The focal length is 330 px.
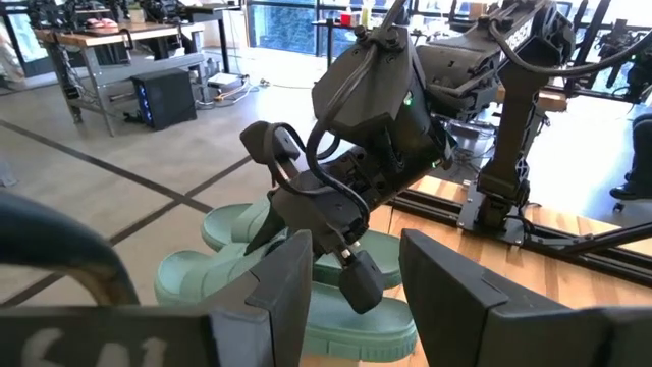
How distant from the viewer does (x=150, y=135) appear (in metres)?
3.210

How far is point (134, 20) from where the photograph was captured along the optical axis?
10.865ft

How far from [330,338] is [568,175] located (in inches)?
113.75

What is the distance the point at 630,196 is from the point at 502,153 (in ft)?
7.423

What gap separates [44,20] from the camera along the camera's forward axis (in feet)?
9.589

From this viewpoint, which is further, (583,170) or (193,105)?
(193,105)

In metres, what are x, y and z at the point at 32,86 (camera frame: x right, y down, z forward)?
(-3.963, -1.345, 4.367)

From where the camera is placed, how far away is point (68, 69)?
312.8 centimetres

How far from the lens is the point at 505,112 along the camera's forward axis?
20.50 inches

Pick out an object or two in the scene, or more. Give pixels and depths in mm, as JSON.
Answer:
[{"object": "teal slides", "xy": [351, 328], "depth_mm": 299}]

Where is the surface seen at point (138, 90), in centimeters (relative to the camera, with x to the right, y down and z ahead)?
(-183.5, -93.0, 315.6)

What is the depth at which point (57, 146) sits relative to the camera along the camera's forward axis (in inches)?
115.76

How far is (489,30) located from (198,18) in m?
4.376

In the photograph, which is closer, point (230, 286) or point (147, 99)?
point (230, 286)

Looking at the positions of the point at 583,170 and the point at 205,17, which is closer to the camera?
the point at 583,170

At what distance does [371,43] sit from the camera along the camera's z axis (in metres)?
0.217

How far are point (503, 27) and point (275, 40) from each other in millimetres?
5684

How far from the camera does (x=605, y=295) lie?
0.585 meters
